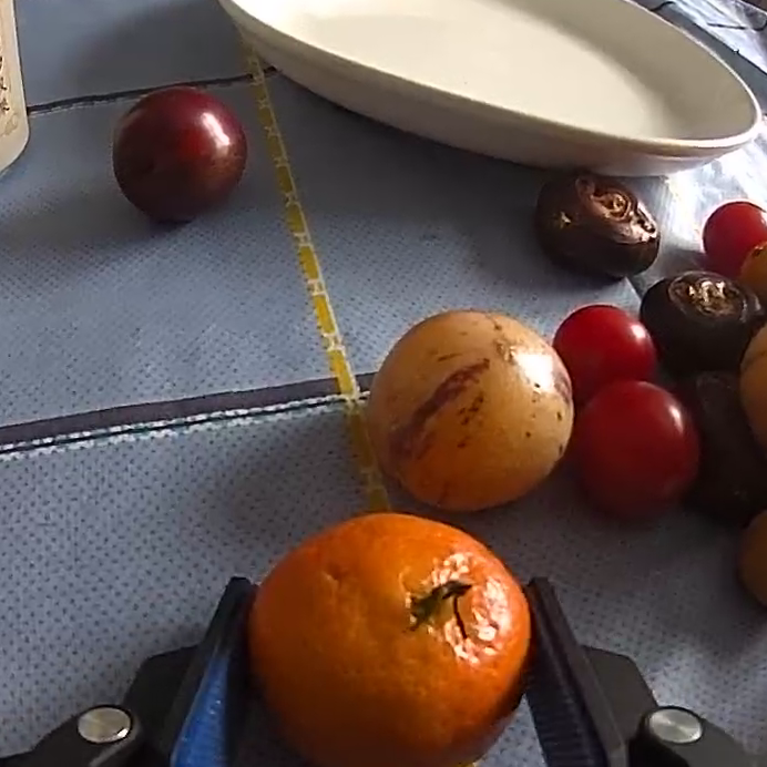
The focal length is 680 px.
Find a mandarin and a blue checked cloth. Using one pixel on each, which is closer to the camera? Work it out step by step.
Mandarin: at (387, 636), depth: about 9.2 cm
Blue checked cloth: at (11, 426), depth: about 14.4 cm
Compare the depths: 9.2 < 14.4
Answer: mandarin
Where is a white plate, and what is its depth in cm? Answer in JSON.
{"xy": [480, 51], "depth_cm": 29.9}
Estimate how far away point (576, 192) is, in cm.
20.3
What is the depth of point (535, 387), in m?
0.135
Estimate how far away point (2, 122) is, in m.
0.181
